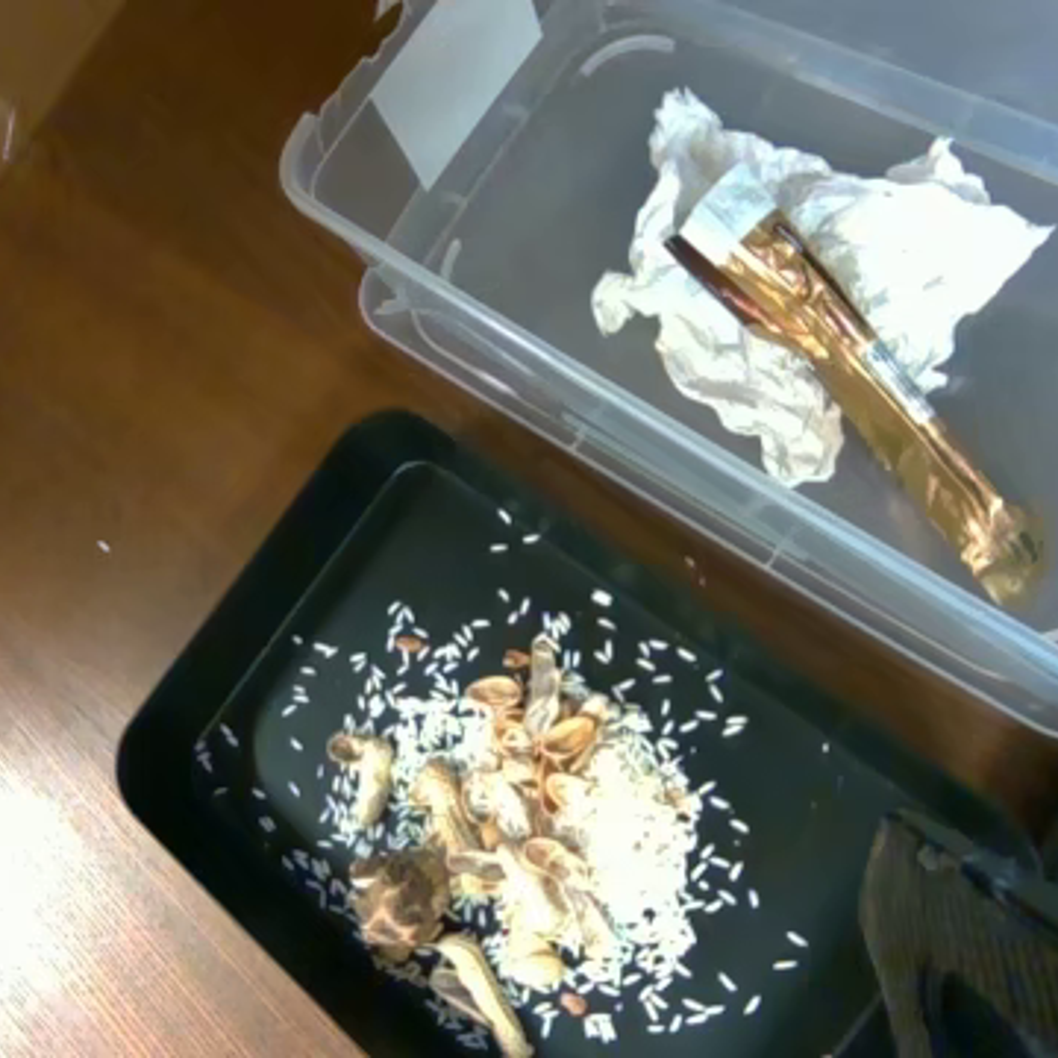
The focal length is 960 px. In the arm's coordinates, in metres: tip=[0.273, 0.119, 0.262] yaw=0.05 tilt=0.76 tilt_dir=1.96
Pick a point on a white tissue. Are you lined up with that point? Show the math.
White tissue: pixel (921, 248)
Where the gripper would land if lowered vertically: (629, 801)
Offset right in the picture ~ 0.109 m
Offset up in the picture ~ 0.183 m
Picture right, in the arm's axes = (cos(yaw), sin(yaw)) = (cos(0.05), sin(0.05)) = (0.999, 0.050)
Picture up, in the arm's axes = (-sin(yaw), cos(yaw)) = (-0.050, 0.999)
Move = offset right * picture right + offset up * picture up = 0.109 * (0.999, 0.050) + 0.183 * (-0.050, 0.999) = (0.100, 0.188) m
New position = tip + move = (0.273, 0.119) + (0.100, 0.188) = (0.373, 0.307) m
Length of the move = sqrt(0.100**2 + 0.188**2) = 0.213 m
Lined up (within 0.02 m)? 0.213 >= 0.02, so no
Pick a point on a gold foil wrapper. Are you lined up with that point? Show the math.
Gold foil wrapper: pixel (771, 280)
Where the gripper would land if lowered vertically: (629, 801)
Offset right in the picture ~ 0.060 m
Offset up in the picture ~ 0.173 m
Picture right, in the arm's axes = (cos(yaw), sin(yaw)) = (cos(0.05), sin(0.05)) = (0.999, 0.050)
Picture up, in the arm's axes = (-sin(yaw), cos(yaw)) = (-0.050, 0.999)
Move = offset right * picture right + offset up * picture up = 0.060 * (0.999, 0.050) + 0.173 * (-0.050, 0.999) = (0.051, 0.176) m
New position = tip + move = (0.273, 0.119) + (0.051, 0.176) = (0.324, 0.295) m
Length of the move = sqrt(0.051**2 + 0.176**2) = 0.183 m
Lined up (within 0.02 m)? 0.183 >= 0.02, so no
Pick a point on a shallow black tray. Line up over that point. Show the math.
Shallow black tray: pixel (392, 524)
Where the gripper would land if lowered vertically: (629, 801)
Offset right in the picture ~ -0.093 m
Offset up in the picture ~ 0.111 m
Picture right, in the arm's axes = (cos(yaw), sin(yaw)) = (cos(0.05), sin(0.05)) = (0.999, 0.050)
Picture up, in the arm's axes = (-sin(yaw), cos(yaw)) = (-0.050, 0.999)
Move = offset right * picture right + offset up * picture up = -0.093 * (0.999, 0.050) + 0.111 * (-0.050, 0.999) = (-0.098, 0.106) m
New position = tip + move = (0.273, 0.119) + (-0.098, 0.106) = (0.175, 0.225) m
Length of the move = sqrt((-0.098)**2 + 0.106**2) = 0.144 m
Lined up before the move (within 0.02 m)? 0.144 >= 0.02, so no
